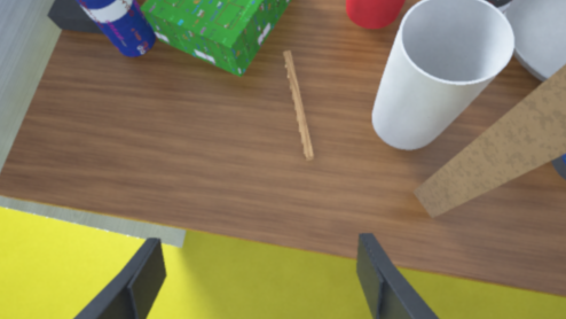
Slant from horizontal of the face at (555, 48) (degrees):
0
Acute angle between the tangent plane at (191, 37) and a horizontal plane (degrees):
89
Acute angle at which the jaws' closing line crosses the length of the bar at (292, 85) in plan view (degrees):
81
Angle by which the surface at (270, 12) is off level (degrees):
90
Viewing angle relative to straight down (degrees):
20
